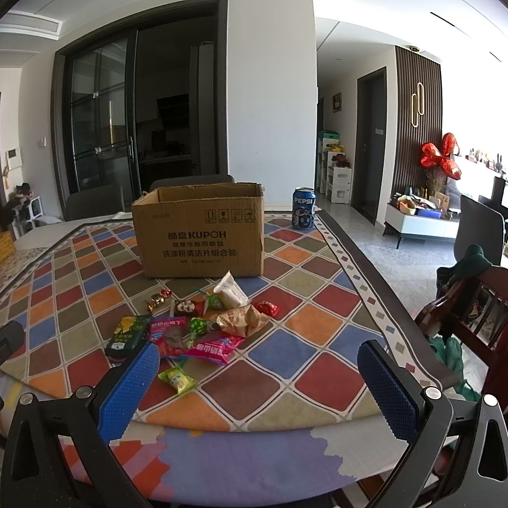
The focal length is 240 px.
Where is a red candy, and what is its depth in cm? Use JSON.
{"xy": [267, 307], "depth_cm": 35.3}
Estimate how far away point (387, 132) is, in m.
2.140
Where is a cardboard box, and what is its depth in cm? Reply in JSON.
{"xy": [191, 230], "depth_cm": 39.1}
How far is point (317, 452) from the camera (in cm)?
17.6
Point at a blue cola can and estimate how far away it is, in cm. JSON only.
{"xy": [304, 198], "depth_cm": 61.1}
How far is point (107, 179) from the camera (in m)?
1.615
